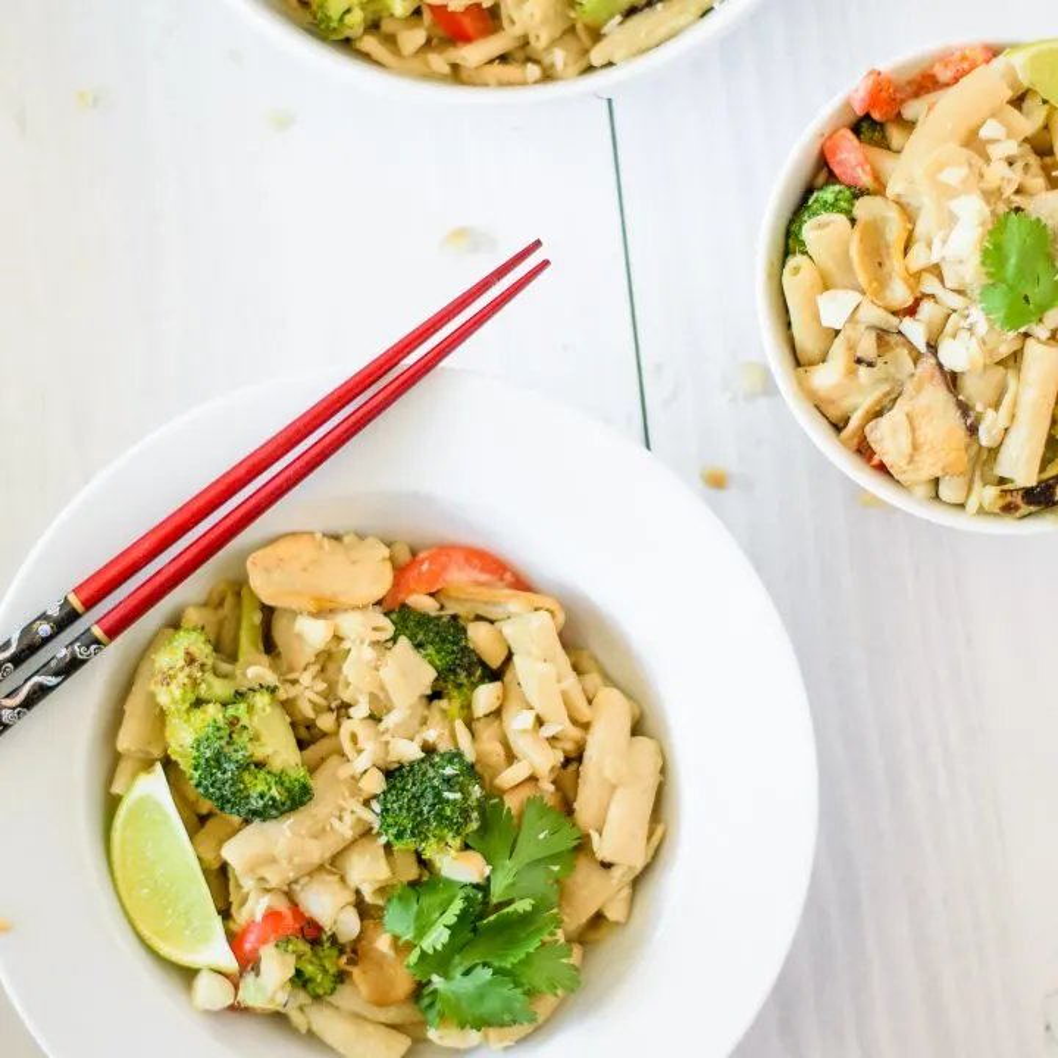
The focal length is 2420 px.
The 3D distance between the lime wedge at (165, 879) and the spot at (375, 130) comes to 0.26 metres.
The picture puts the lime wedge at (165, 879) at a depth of 0.70 metres.
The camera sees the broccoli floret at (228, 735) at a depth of 0.69 metres.
